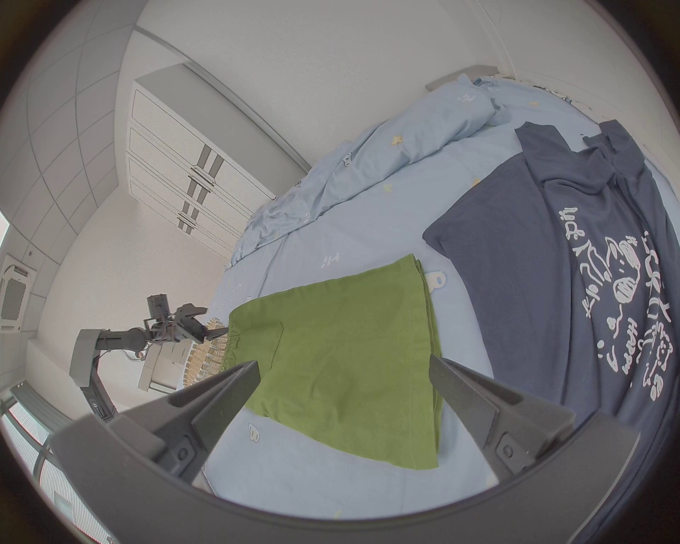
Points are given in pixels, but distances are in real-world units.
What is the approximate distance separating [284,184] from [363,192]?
3.644 ft

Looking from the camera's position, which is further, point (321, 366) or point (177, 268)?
point (177, 268)

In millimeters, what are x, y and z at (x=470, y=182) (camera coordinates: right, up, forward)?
(231, 158, 261)

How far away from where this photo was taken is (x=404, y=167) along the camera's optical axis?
1.382ft

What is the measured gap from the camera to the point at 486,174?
242 millimetres

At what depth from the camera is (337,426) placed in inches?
6.81

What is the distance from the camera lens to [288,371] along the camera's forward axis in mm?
263

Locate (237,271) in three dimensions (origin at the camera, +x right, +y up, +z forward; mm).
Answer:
(-581, 3, 975)

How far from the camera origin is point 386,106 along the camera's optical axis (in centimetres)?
98.2

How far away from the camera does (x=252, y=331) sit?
414mm

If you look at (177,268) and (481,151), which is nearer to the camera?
(481,151)

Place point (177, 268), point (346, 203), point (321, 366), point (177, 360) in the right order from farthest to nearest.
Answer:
point (177, 360) > point (177, 268) > point (346, 203) > point (321, 366)

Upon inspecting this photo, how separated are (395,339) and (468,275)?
118 millimetres

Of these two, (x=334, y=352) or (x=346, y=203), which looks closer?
(x=334, y=352)

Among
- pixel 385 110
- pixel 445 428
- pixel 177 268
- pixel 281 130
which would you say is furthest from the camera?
pixel 177 268

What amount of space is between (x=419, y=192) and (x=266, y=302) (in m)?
0.400

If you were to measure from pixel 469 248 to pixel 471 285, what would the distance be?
50 mm

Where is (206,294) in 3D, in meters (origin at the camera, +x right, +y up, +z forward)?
(-1.944, -0.323, 2.328)

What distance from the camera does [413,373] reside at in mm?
169

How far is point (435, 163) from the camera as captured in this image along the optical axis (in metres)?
0.348

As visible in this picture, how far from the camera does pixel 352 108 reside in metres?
1.045

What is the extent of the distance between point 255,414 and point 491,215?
54.6 cm

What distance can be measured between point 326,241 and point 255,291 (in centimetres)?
33.7
